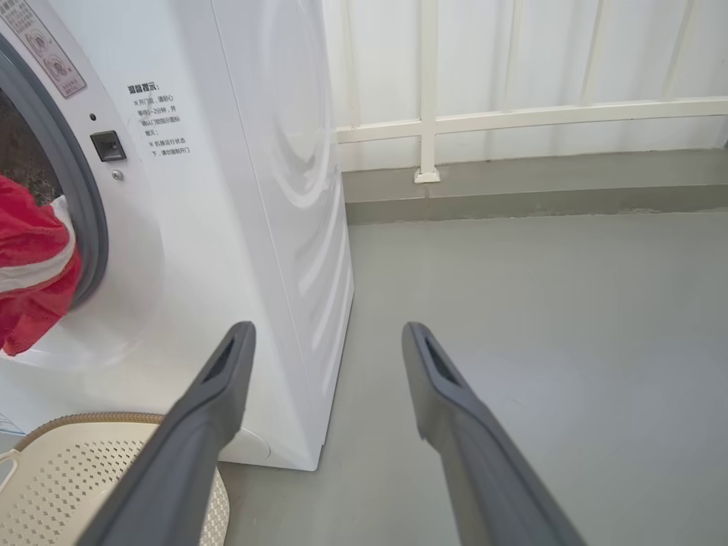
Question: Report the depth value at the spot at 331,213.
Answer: 63.5 centimeters

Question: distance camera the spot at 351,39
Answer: 110.0 centimeters

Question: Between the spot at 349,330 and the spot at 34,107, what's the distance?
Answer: 62.5 centimeters

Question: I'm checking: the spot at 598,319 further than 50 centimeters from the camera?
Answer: yes

